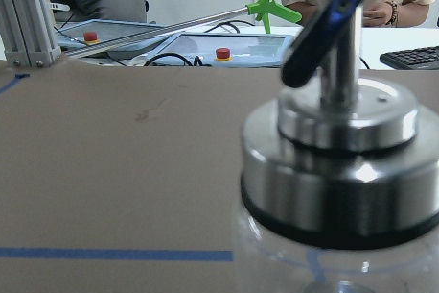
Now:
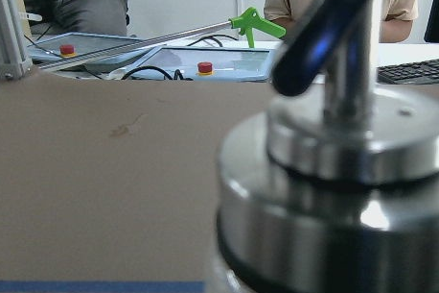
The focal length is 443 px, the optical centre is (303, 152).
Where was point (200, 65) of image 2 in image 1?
[218, 51]
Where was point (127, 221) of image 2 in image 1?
[155, 197]
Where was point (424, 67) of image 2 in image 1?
[438, 52]
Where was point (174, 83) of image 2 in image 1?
[194, 69]
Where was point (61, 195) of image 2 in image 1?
[94, 174]
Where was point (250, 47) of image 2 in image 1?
[266, 33]
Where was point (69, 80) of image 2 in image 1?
[94, 66]
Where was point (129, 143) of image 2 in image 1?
[154, 127]
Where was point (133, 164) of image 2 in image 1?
[158, 146]
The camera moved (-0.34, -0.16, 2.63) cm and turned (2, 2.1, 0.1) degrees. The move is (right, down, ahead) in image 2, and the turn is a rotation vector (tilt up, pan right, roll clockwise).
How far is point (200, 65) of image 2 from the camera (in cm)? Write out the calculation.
Match in image 1: (218, 51)
Lens distortion: small
Corrected for the turn = (218, 51) rotated by (-2, -2.1, -0.1) degrees = (202, 67)
Parallax in x = 202 - 200 = 2 px, too small to triangulate
Depth ~ 88.1 cm
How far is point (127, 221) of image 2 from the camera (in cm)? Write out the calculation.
Match in image 1: (155, 197)
Lens distortion: small
Corrected for the turn = (155, 197) rotated by (-2, -2.1, -0.1) degrees = (136, 214)
Parallax in x = 136 - 127 = 9 px, too small to triangulate
Depth ~ 33.4 cm
